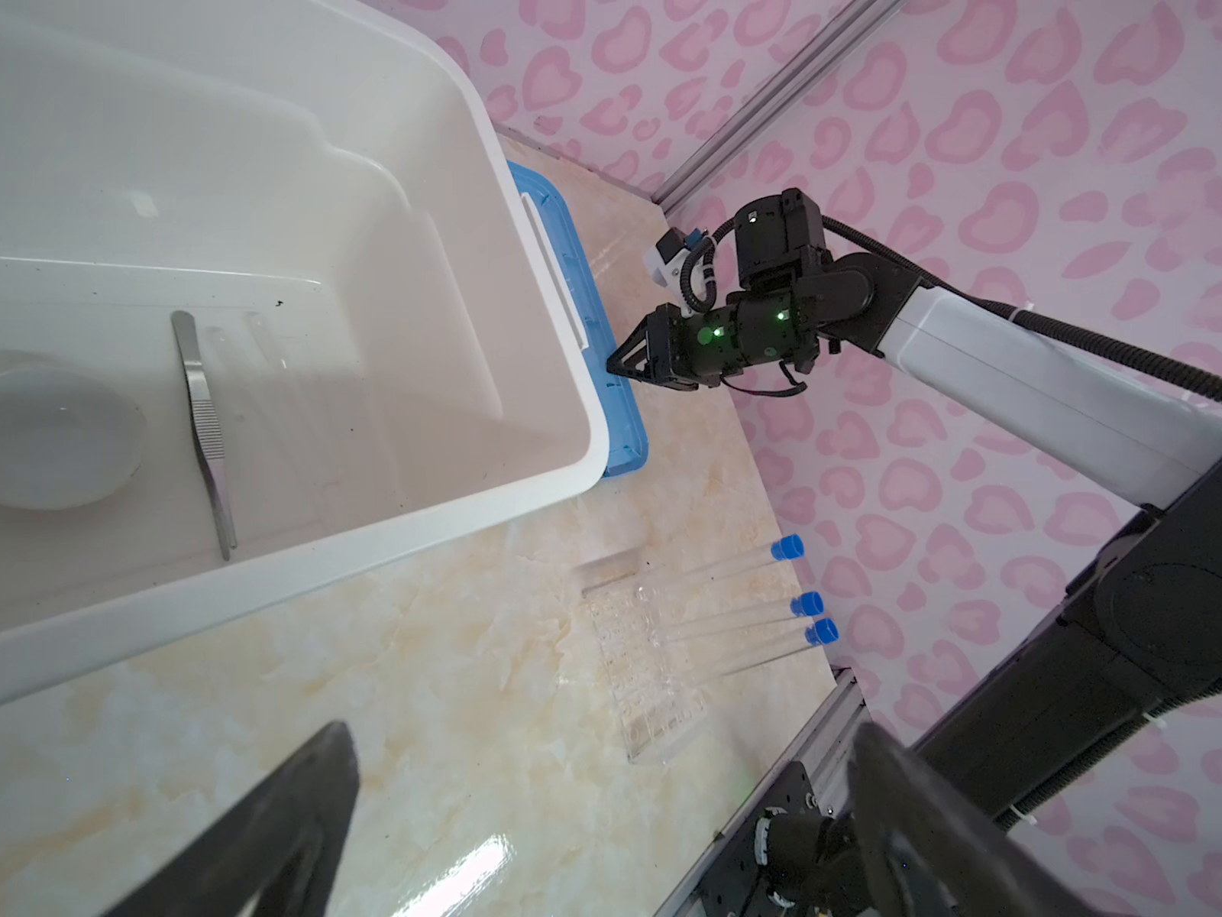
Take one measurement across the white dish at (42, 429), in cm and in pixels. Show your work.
Real size ≈ 6.3 cm
Opposite edges: (19, 509), (66, 369)
Apparent size = √((66 - 19)² + (509 - 369)²) = 148 px
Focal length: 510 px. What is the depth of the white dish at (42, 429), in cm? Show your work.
Depth = focal length · real size / apparent size = 510 · 6.3 / 148 = 21.7 cm
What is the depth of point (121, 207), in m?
0.259
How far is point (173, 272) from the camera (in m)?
0.302
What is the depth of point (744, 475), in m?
0.701
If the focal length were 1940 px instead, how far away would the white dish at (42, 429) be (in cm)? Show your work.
Depth = focal length · real size / apparent size = 1940 · 6.3 / 148 = 82.6 cm
